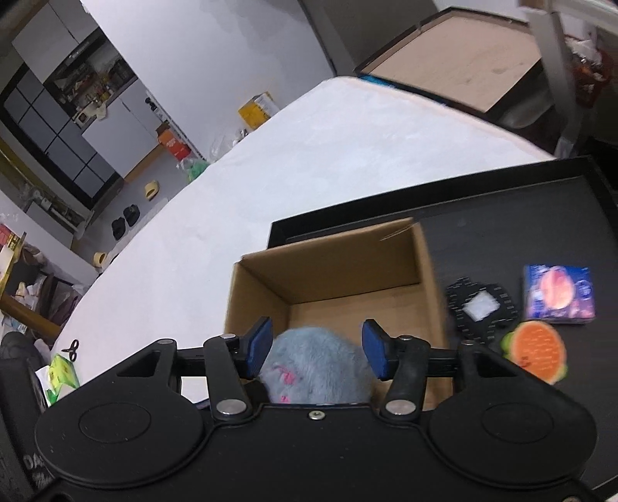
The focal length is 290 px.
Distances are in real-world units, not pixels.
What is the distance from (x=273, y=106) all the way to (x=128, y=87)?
1596 mm

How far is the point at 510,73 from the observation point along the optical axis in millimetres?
376

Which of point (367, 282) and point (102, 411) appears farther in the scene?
point (367, 282)

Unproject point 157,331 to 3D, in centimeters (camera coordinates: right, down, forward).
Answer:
(-25.3, 12.0, 39.7)

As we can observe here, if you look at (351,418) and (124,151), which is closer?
(351,418)

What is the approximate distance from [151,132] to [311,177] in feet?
8.056

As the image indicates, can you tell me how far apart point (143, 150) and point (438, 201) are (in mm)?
2715

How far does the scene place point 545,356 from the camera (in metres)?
0.162

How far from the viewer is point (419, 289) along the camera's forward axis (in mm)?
256

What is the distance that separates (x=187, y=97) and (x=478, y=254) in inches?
57.72

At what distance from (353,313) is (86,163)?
3.403 m

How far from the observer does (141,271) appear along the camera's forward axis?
20.04 inches

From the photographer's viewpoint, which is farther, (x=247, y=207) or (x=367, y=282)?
(x=247, y=207)

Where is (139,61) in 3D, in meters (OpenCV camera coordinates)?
(-0.842, -0.921, 0.933)

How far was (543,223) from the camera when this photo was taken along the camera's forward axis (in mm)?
236

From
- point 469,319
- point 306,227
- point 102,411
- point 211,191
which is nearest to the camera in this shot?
point 102,411

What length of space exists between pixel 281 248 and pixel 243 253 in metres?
0.189

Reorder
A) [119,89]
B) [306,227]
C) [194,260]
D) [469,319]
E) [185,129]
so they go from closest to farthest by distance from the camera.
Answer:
[469,319] → [306,227] → [194,260] → [185,129] → [119,89]

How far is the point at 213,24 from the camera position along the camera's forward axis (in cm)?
99.9

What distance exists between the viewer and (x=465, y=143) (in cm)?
33.6

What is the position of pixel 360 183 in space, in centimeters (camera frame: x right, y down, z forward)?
(6.0, -9.8, 38.1)

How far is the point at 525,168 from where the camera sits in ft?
0.809

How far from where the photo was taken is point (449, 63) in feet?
1.502
